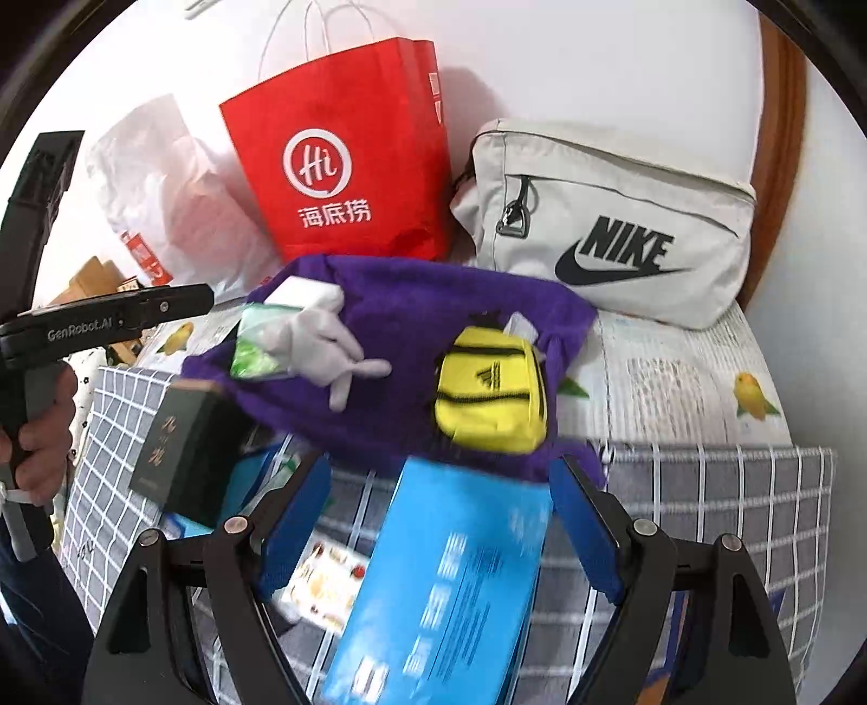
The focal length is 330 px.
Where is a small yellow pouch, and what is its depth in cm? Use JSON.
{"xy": [490, 395], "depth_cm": 21.1}
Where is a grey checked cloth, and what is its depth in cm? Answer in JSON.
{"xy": [704, 488], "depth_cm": 18.2}
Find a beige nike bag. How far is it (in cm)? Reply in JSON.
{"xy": [612, 228], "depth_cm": 25.9}
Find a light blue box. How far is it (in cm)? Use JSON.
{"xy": [449, 569], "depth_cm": 14.3}
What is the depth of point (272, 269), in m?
0.43
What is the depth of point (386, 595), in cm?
13.9
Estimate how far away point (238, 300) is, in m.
0.42
